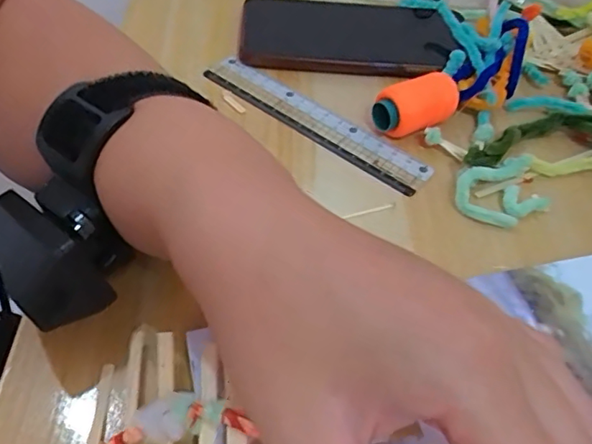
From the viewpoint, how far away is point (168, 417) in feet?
0.635

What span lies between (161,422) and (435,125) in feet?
0.744

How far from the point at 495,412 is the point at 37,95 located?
0.236m

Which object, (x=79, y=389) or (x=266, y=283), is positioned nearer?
(x=266, y=283)

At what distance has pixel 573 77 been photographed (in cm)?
37.7

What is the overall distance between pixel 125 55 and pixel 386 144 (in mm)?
156

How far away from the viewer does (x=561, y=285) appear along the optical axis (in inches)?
10.20

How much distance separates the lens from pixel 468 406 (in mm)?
122

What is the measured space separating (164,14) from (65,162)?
0.245 meters

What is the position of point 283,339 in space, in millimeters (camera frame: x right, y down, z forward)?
(-3, 30, 140)

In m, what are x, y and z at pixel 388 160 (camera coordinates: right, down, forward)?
(0.054, -0.036, 0.317)

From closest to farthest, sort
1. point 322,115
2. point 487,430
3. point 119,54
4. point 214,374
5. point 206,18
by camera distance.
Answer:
point 487,430, point 214,374, point 119,54, point 322,115, point 206,18

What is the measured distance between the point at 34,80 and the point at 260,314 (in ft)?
0.596

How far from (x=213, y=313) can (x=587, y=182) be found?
0.860 feet

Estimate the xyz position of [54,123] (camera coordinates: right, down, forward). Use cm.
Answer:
(-9.4, -3.8, 21.0)

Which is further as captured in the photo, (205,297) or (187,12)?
(187,12)

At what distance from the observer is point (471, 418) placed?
0.401 ft

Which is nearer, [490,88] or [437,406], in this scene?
[437,406]

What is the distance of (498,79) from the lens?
350mm

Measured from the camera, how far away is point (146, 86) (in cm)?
20.9

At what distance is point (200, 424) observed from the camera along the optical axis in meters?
0.195

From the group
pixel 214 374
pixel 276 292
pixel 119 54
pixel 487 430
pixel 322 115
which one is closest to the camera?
pixel 487 430

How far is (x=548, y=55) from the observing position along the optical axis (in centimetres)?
41.1
